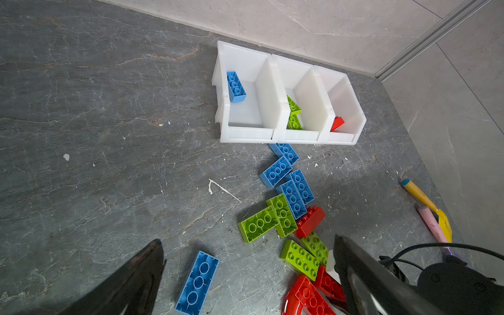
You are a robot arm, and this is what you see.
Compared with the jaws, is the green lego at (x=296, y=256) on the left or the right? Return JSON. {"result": "right"}
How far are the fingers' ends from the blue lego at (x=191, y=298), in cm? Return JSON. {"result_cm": 20.1}
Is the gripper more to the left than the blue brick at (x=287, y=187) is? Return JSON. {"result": true}
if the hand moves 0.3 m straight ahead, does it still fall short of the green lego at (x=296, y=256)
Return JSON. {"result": false}
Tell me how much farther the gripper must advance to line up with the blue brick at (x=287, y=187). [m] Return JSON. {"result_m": 0.213}
